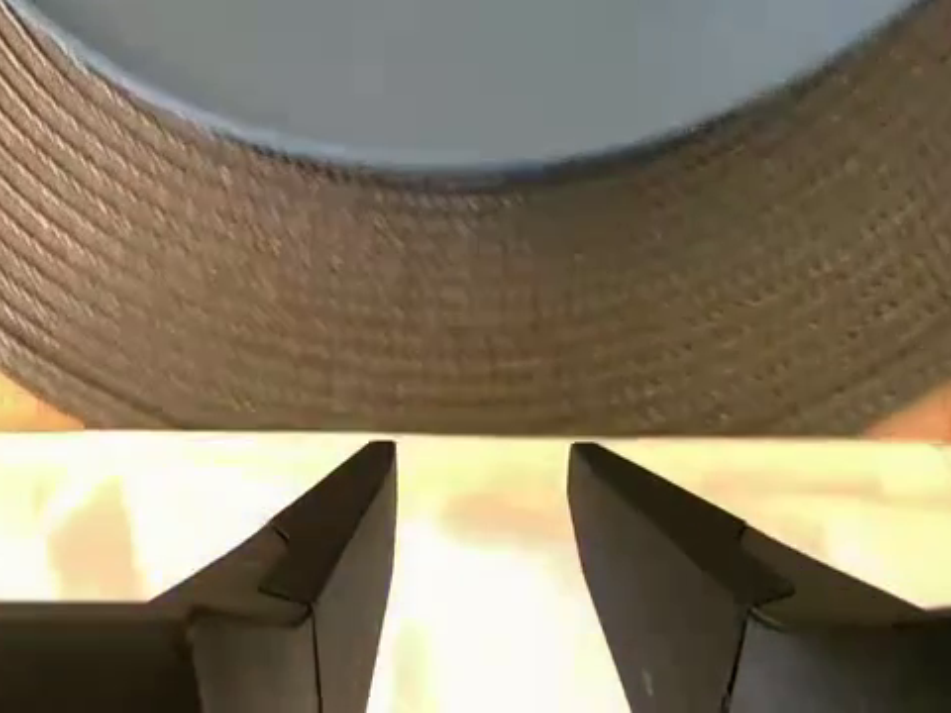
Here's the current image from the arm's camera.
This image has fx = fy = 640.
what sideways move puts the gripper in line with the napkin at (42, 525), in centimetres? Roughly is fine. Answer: 10cm left
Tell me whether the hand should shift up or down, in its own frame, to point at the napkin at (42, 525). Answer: down
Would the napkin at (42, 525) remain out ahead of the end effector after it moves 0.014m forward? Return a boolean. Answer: true
